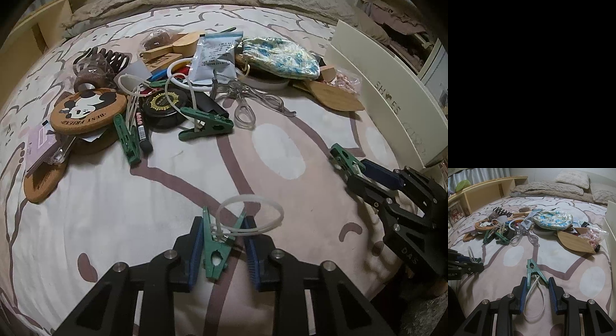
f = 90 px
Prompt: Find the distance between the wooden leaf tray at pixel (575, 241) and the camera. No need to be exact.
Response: approx. 16 cm

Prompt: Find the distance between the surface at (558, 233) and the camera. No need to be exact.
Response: approx. 19 cm

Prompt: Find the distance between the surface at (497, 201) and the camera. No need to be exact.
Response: approx. 78 cm

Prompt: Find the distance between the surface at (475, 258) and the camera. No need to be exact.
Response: approx. 18 cm

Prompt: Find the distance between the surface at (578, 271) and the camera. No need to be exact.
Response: approx. 13 cm

